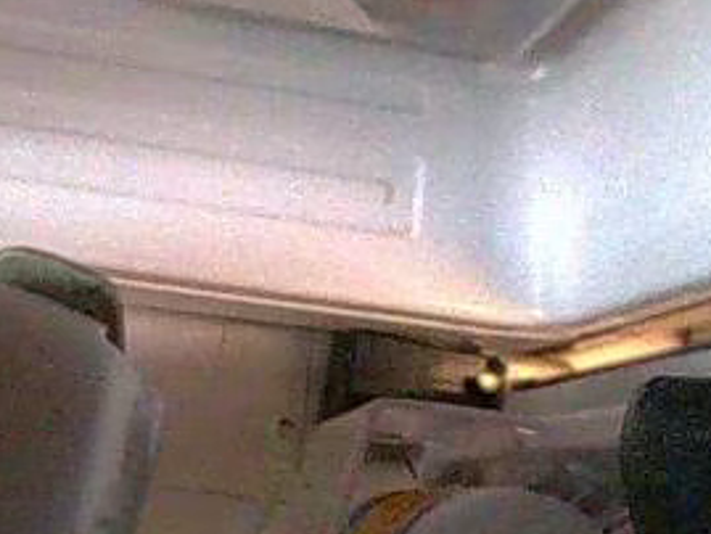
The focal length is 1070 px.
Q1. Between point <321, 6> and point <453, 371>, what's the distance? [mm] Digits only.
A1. 182

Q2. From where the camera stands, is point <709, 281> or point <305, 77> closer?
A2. point <709, 281>

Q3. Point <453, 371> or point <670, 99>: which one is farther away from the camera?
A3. point <453, 371>

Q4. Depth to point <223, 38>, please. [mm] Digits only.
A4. 494

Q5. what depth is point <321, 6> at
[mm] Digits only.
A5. 491

